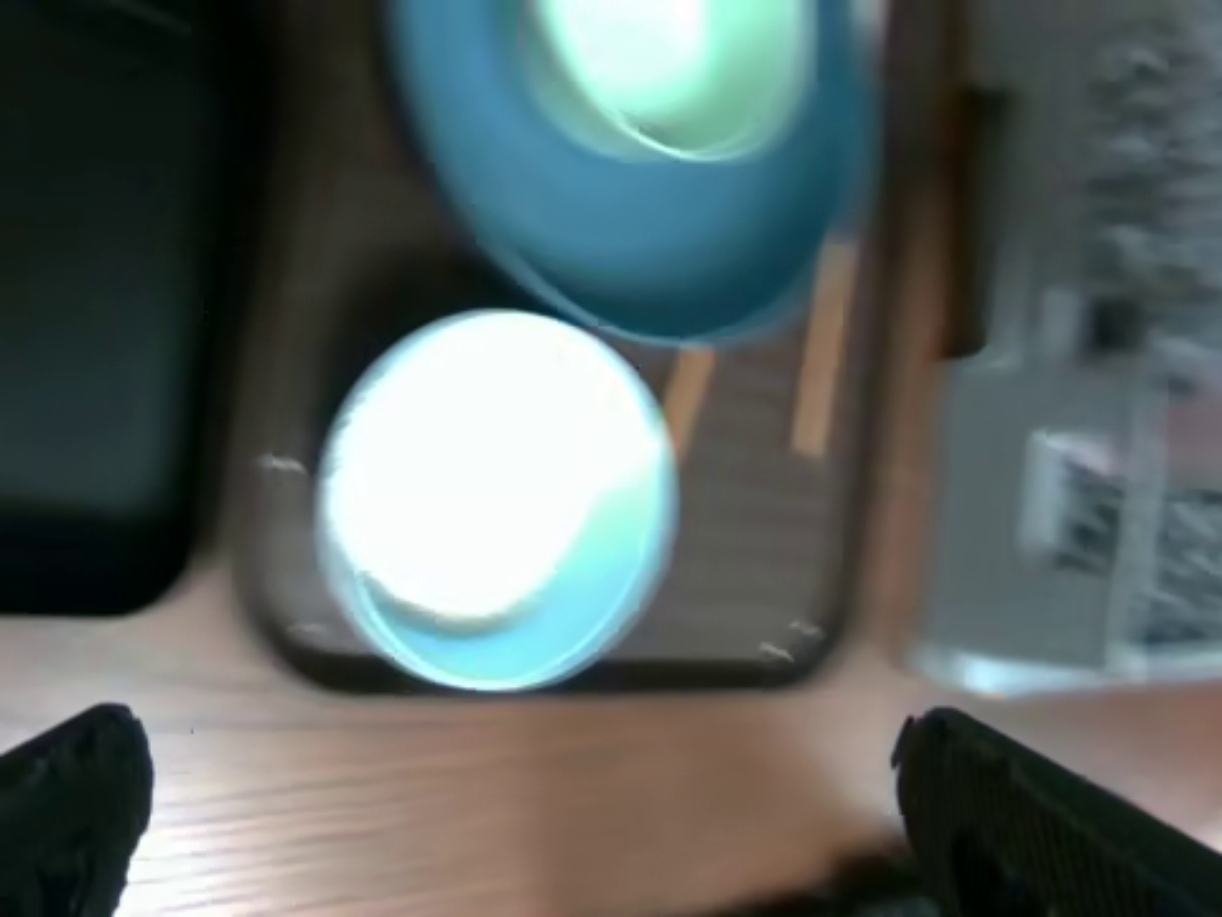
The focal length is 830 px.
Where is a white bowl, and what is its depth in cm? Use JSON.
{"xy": [497, 500], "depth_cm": 30.1}
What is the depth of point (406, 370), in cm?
25.5
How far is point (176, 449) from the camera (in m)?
0.25
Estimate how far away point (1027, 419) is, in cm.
40.3
